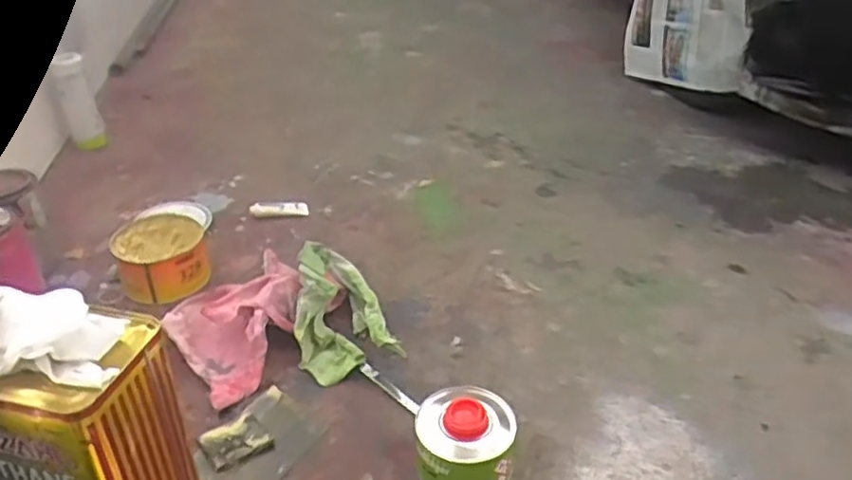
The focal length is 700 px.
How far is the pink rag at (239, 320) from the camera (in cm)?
92.2
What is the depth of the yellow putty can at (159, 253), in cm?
103.0
